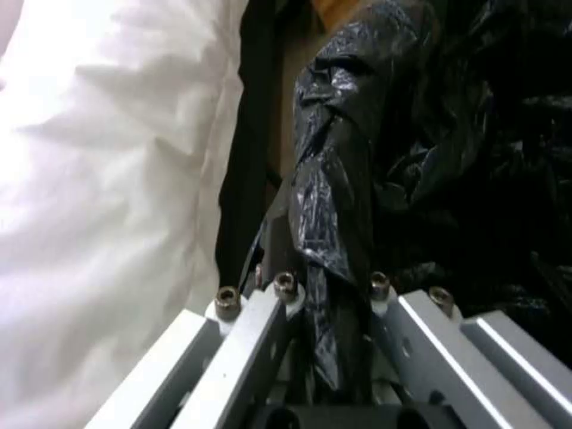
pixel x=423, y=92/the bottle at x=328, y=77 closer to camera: Bottle not visible.
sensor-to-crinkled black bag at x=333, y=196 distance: 104 mm.
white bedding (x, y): x=107, y=177
